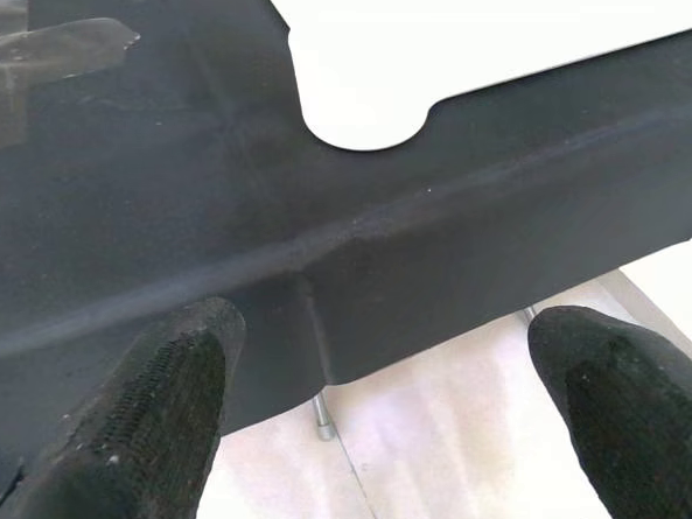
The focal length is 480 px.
farther of the spot at pixel [423, 102] and the spot at pixel [472, 456] ... the spot at pixel [472, 456]
farthest of the spot at pixel [146, 12] and the spot at pixel [455, 110] ... the spot at pixel [146, 12]
Distance (the spot at pixel [146, 12], the spot at pixel [455, 110]) ... 20.1 centimetres
the spot at pixel [202, 253] distance from lens ... 18.6 centimetres
nearest pick (the spot at pixel [656, 246], the spot at pixel [488, 402]) ... the spot at pixel [656, 246]
